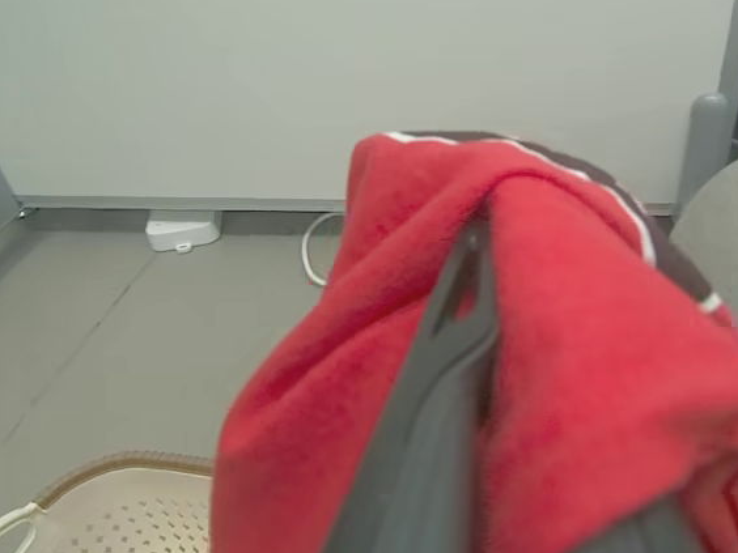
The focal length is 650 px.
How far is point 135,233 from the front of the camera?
40.12 inches

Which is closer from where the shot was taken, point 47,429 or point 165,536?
point 165,536

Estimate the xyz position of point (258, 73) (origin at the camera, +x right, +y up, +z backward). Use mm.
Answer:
(-128, 237, -767)

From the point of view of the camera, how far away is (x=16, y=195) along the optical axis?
999 mm

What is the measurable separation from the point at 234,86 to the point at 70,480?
0.456 metres

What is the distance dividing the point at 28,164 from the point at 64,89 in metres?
0.152

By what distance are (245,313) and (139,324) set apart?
0.418 ft

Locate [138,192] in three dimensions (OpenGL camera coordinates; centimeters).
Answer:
(-30.6, 11.7, -94.3)

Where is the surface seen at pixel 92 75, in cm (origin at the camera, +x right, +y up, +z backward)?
(-32.5, 24.3, -82.3)

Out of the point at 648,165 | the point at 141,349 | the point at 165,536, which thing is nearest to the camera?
the point at 165,536

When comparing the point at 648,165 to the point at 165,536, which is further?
the point at 648,165

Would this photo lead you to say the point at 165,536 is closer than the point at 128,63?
Yes

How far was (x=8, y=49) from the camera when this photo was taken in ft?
2.702

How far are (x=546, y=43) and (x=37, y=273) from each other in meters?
0.753

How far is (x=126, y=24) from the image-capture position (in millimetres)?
763

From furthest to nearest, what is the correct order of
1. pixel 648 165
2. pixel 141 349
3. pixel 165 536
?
pixel 141 349, pixel 648 165, pixel 165 536

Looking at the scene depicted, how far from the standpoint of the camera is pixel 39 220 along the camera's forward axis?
3.549 feet

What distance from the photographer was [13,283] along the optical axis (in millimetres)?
975

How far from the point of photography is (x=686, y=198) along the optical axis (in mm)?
740

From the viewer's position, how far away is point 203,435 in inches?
28.84

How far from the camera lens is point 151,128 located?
0.860 m

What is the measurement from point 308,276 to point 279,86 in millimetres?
252

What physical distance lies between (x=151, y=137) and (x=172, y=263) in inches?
7.01
